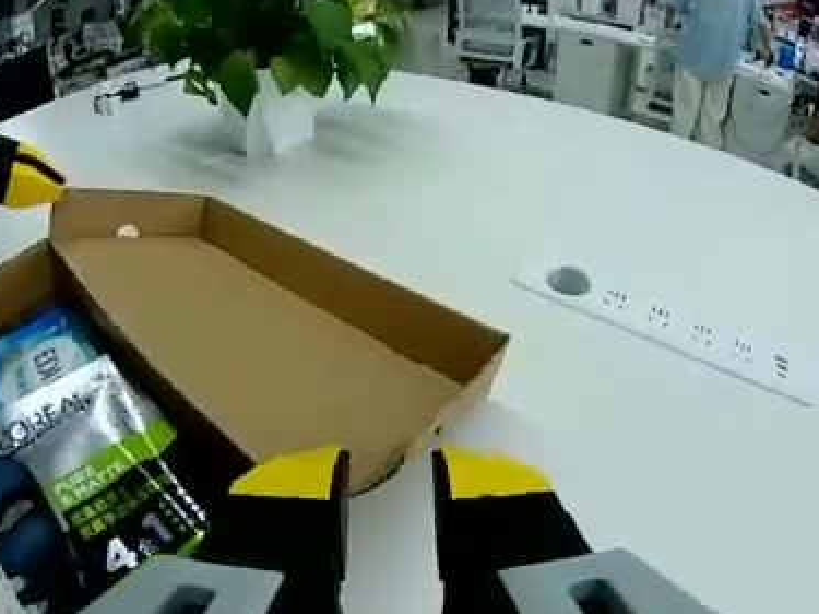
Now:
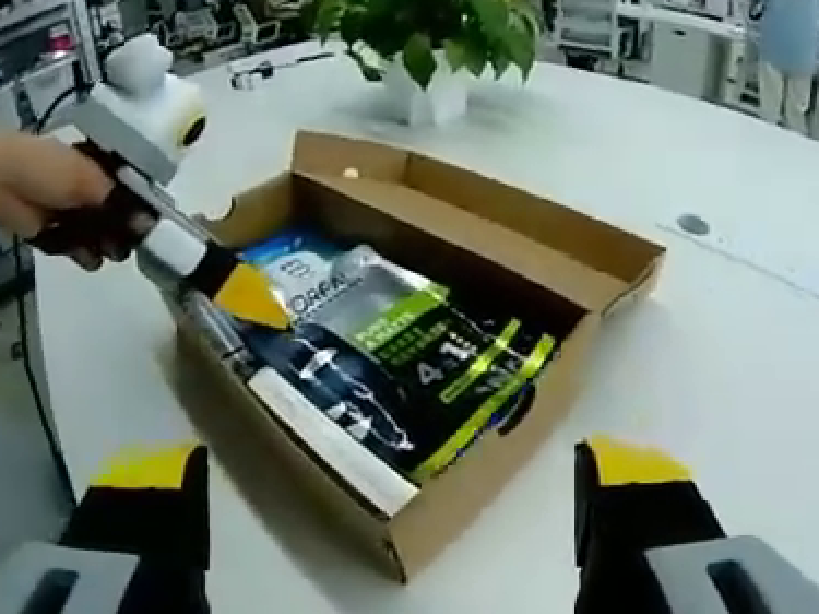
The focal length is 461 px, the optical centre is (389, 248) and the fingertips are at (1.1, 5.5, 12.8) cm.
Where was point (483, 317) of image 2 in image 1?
[198, 487]
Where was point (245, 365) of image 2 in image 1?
out of view
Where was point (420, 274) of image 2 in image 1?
[153, 403]
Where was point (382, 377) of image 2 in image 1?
[65, 554]
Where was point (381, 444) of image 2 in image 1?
out of view
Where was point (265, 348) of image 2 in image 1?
out of view
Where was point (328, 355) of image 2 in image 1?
[23, 509]
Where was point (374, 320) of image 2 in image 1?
[81, 466]
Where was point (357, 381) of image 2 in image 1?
[38, 553]
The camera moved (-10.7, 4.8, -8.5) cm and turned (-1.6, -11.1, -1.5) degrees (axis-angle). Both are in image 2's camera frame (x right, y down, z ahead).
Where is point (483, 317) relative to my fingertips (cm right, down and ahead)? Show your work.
In image 1: (198, 487)
Lens distortion: too large to triangulate
Depth ≈ 26.6 cm
Right of the camera ≈ 5.6 cm
Down from the camera ≈ 4.1 cm
Offset = (right, down, depth) - fingertips = (5.6, 4.1, 26.6) - (1.1, 5.5, 12.8) = (4.5, -1.4, 13.8) cm
If I closed now, would that point be between the fingertips? no
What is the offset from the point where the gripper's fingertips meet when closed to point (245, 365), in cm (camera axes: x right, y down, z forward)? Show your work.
In image 1: out of view, so can't triangulate
Depth ≈ 25.0 cm
Right of the camera ≈ -8.2 cm
Down from the camera ≈ 6.8 cm
Offset = (right, down, depth) - fingertips = (-8.2, 6.8, 25.0) - (1.1, 5.5, 12.8) = (-9.3, 1.3, 12.2) cm
If I closed now, would that point be between the fingertips? no
